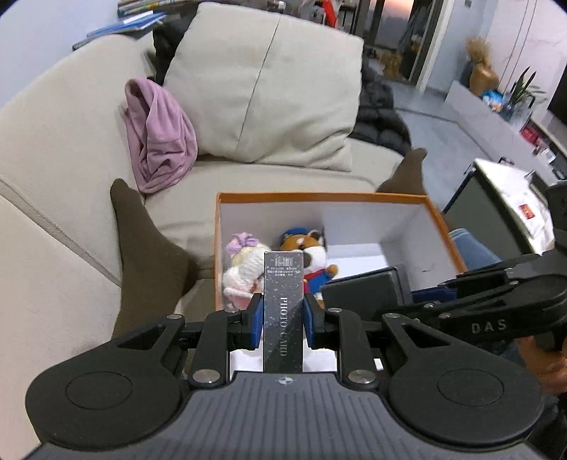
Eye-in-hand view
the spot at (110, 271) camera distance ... 0.329 m.
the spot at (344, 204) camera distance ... 0.337 m.
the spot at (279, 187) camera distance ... 0.468 m.
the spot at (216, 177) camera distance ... 0.467 m.
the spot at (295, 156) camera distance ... 0.493 m.
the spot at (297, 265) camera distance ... 0.145 m.
